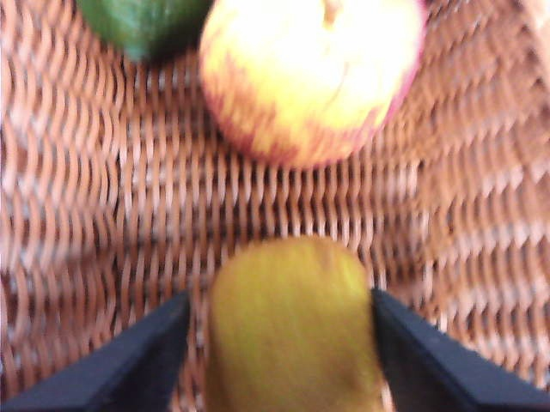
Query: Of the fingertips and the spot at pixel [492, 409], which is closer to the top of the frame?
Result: The fingertips are closer to the top edge than the spot at pixel [492, 409].
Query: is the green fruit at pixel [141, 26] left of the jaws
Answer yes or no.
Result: yes
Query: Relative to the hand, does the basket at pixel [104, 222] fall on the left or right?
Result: Left, that's it.
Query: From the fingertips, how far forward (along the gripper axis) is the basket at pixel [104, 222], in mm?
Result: About 29 millimeters along the axis.
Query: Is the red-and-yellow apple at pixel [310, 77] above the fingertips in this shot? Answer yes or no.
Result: Yes.
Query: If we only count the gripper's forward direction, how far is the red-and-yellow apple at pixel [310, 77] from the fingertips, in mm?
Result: It's 6 millimeters.
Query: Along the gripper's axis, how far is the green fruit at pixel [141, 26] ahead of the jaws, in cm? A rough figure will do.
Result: About 4 centimeters.
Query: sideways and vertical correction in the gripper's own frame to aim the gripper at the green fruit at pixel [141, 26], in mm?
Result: You'd move 49 millimeters to the left and 82 millimeters up.
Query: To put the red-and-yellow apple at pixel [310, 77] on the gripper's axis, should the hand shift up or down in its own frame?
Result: Move the gripper up.
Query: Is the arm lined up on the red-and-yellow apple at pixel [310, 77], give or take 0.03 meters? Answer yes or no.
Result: no
